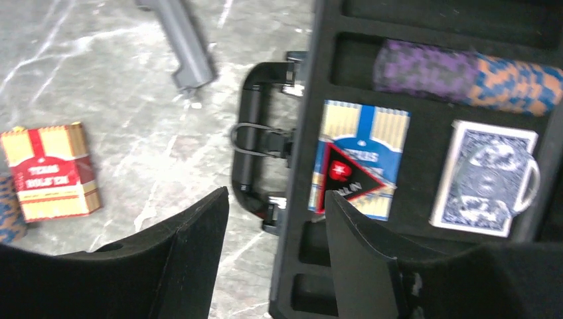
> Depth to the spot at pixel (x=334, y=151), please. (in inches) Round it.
9
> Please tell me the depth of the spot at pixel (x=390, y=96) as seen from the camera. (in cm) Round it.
23
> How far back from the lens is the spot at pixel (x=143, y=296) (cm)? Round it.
6
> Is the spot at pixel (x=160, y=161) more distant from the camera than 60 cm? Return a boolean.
false
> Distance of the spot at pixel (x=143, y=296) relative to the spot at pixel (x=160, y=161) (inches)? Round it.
10
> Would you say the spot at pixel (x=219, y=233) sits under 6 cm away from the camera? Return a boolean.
false
